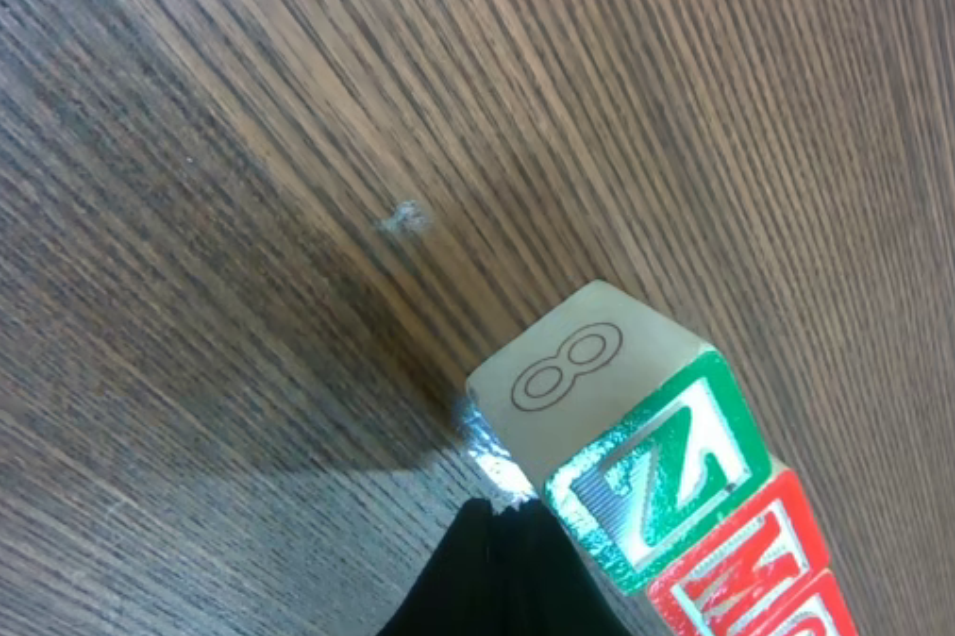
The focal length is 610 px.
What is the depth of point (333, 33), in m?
0.078
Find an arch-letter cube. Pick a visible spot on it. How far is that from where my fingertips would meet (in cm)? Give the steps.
Where the fingertips would meet: at (505, 531), depth: about 9.5 cm
Arch-letter cube: at (610, 401), depth: about 8.1 cm
Ahead = object depth - fingertip depth = 8.1 - 9.5 = -1.4 cm
Right of the fingertips: about 1.4 cm
Down from the fingertips: about -2.2 cm
Straight-line distance = sqrt(ahead^2 + right^2 + down^2) = sqrt((-1.4)^2 + 1.4^2 + (-2.2)^2) = 3.0 cm
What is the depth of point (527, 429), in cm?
8.5
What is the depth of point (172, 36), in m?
0.071
